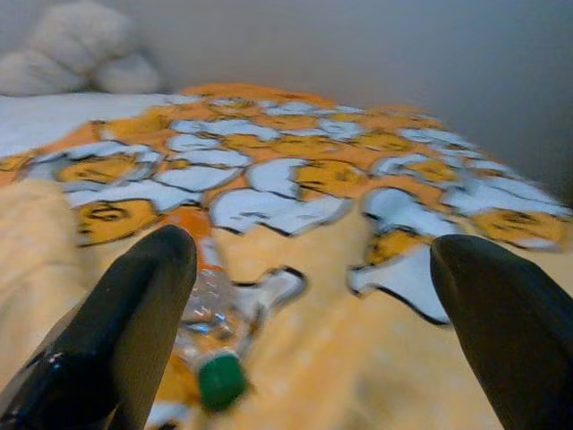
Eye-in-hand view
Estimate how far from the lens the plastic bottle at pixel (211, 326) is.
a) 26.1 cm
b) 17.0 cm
a

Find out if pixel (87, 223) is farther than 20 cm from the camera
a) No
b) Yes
b

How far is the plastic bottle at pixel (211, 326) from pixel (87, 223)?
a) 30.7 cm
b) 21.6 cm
b

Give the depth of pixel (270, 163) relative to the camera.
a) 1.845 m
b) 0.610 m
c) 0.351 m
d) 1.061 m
b

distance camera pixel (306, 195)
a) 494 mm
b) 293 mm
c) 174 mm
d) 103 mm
a

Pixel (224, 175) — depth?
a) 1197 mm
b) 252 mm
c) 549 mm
c

